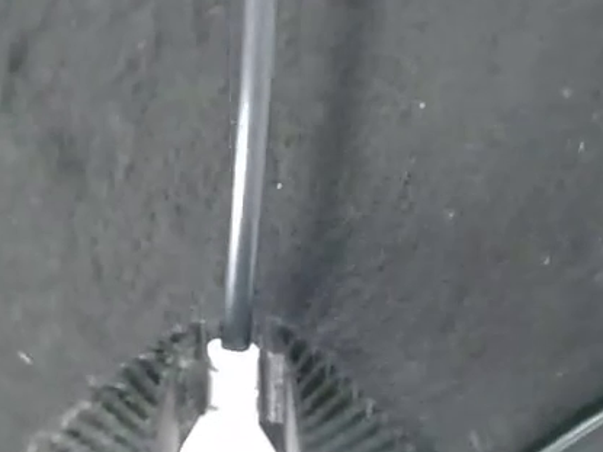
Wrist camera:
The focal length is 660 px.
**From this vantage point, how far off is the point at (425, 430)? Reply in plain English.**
143 mm, roughly.

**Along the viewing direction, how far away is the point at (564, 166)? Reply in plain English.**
Roughly 131 mm from the viewpoint.

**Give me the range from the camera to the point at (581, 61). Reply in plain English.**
I'd say 127 mm.

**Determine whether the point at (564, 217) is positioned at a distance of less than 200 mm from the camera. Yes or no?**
Yes

